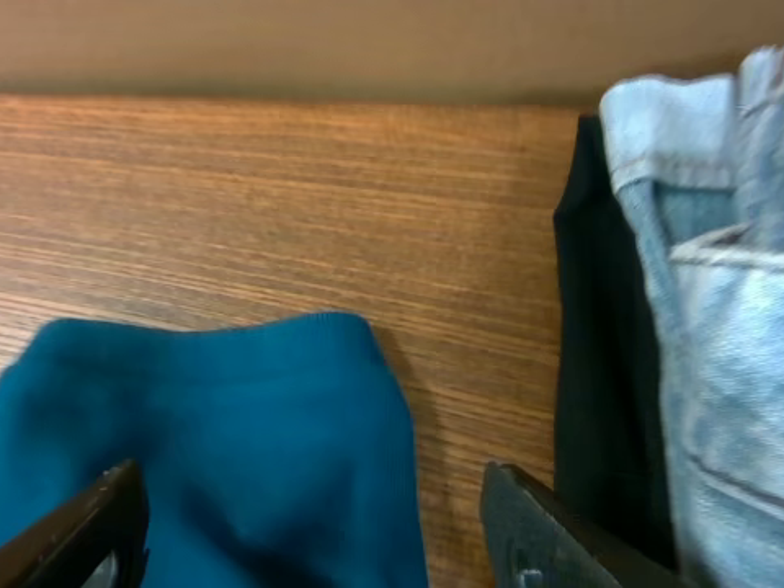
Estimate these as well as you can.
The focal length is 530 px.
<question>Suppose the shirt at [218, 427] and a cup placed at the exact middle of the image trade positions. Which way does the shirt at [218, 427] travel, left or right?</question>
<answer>right</answer>
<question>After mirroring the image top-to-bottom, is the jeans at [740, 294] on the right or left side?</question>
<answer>right</answer>
